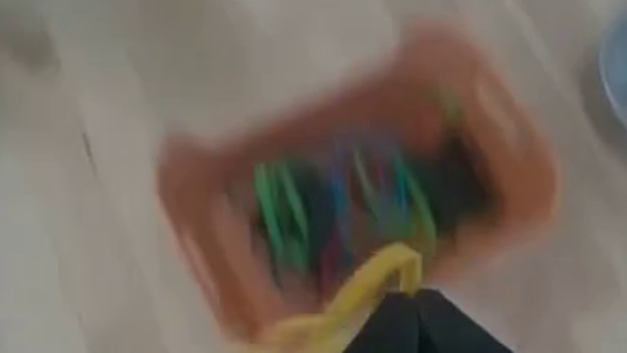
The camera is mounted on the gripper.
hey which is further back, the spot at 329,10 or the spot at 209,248 The spot at 329,10.
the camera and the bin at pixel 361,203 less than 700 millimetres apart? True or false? True.
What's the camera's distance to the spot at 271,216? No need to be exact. Roughly 390 millimetres.
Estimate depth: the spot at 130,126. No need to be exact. Roughly 445 millimetres.
